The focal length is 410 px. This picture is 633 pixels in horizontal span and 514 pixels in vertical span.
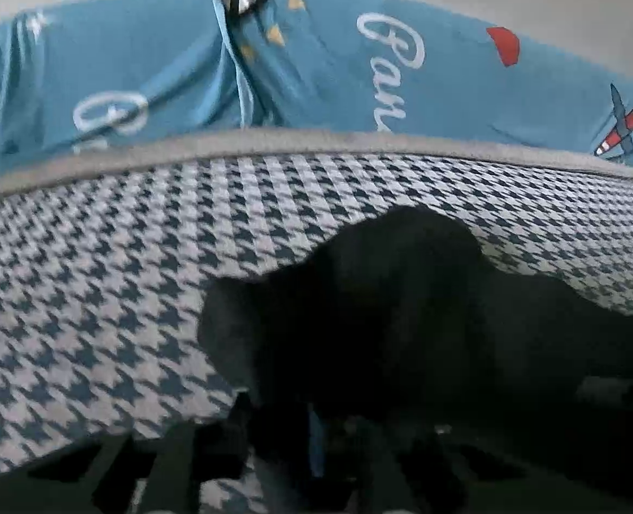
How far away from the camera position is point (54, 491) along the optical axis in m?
0.053

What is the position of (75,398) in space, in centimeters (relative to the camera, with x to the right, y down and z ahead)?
(-12.0, 6.8, 16.7)

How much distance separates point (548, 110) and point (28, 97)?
2.075 ft

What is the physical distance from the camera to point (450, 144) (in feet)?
1.444

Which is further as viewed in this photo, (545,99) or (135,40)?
(545,99)

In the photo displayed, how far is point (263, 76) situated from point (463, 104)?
0.783 ft

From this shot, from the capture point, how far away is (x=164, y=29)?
1.071ft

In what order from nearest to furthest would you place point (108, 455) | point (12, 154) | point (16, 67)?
point (108, 455), point (16, 67), point (12, 154)

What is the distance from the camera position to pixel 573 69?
0.475m

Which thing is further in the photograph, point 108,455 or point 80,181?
point 80,181

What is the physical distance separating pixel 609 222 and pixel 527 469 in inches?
17.65

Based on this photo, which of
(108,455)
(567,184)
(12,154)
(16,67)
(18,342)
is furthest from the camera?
(567,184)

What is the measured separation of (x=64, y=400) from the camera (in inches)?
6.48

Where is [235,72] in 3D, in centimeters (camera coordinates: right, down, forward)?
(-7.4, -18.1, 35.9)

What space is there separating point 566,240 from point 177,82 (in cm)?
39.5

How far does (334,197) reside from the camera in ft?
1.063

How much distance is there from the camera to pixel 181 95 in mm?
355

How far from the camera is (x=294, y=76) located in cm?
37.7

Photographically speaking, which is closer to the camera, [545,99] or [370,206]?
[370,206]

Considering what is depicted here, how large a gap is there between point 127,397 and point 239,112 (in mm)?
292

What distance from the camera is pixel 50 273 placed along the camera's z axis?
22.8 cm

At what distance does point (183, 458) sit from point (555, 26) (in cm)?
77.3

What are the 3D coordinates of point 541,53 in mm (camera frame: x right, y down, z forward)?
(320, -295, 453)
